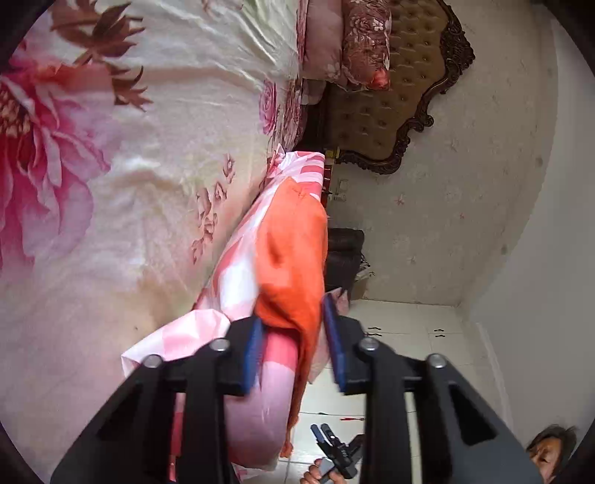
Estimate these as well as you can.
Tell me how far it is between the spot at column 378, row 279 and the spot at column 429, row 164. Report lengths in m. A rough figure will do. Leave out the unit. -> 1.1
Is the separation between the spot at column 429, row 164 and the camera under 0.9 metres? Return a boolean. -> false
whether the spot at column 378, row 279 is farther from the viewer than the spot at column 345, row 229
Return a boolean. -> true
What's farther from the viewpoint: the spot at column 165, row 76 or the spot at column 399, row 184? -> spot at column 399, row 184
